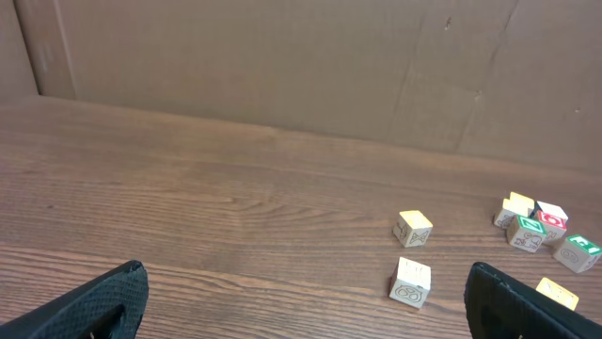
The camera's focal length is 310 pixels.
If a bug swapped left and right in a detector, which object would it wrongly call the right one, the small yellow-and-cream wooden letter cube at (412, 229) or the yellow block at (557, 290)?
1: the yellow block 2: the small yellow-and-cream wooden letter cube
2: the small yellow-and-cream wooden letter cube
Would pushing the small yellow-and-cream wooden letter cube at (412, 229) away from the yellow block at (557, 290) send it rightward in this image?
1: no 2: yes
1: no
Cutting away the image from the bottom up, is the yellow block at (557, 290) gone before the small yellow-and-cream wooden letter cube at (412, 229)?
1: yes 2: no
1: yes
